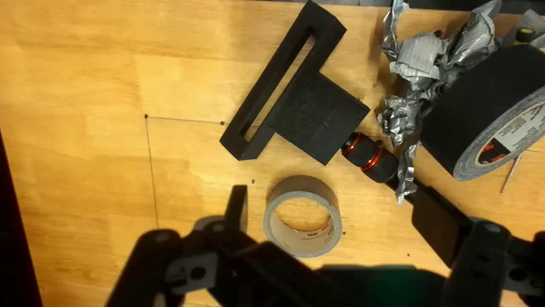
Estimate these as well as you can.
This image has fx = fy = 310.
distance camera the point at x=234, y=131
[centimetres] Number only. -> 36.4
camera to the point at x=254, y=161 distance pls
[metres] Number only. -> 0.415
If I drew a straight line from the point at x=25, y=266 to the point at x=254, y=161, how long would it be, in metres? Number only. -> 0.454
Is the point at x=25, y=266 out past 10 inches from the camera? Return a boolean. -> true
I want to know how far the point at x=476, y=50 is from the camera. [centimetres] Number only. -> 28.0
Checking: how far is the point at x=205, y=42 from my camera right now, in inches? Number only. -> 14.7
